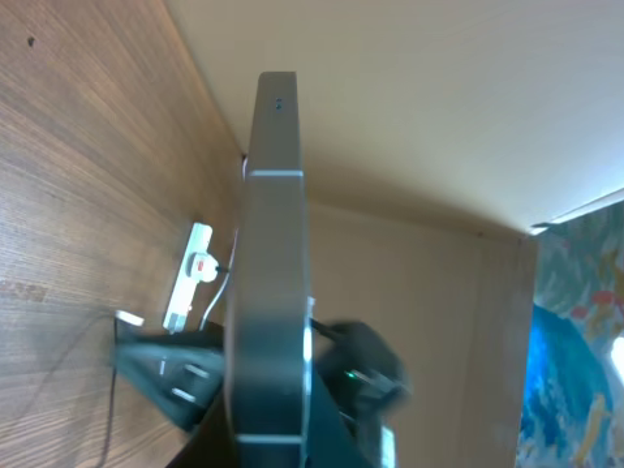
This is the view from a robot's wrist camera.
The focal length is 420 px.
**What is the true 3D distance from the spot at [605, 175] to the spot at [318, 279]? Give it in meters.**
0.670 meters.

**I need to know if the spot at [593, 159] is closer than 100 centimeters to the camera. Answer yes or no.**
Yes.

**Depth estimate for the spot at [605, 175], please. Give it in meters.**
0.728 meters.

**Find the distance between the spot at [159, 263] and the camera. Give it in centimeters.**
66.7 centimeters.

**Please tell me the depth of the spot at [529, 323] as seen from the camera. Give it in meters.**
1.126 meters.

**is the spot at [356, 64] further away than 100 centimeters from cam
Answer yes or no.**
No.

